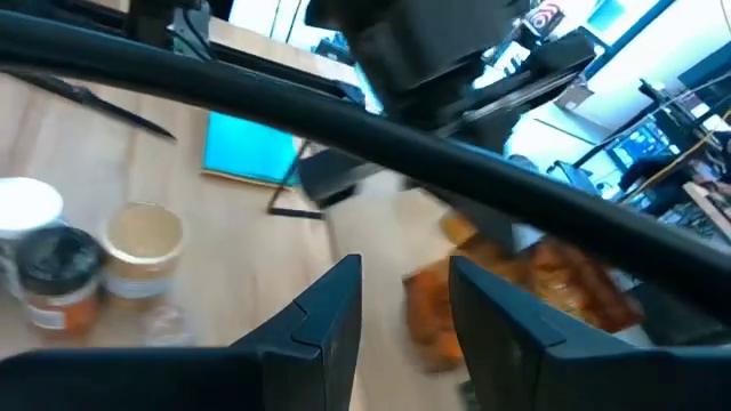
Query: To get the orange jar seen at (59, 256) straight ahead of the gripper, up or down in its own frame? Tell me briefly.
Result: Move down.
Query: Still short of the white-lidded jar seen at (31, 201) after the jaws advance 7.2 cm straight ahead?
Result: Yes
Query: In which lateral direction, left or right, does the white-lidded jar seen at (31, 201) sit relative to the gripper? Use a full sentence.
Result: Relative to the end effector, the white-lidded jar seen at (31, 201) falls on the left.
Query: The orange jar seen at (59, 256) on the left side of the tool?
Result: Yes
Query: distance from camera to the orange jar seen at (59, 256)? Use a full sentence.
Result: From the lens, the orange jar seen at (59, 256) is about 24.8 cm away.
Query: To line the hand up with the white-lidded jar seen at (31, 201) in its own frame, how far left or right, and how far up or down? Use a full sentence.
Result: It's 25.1 cm left and 3.1 cm down in the gripper's frame.
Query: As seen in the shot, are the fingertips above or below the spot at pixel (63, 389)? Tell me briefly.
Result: The fingertips appear above the spot at pixel (63, 389) in the shot.
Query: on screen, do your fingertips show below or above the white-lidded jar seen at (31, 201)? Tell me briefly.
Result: The fingertips appear below the white-lidded jar seen at (31, 201) in the image.
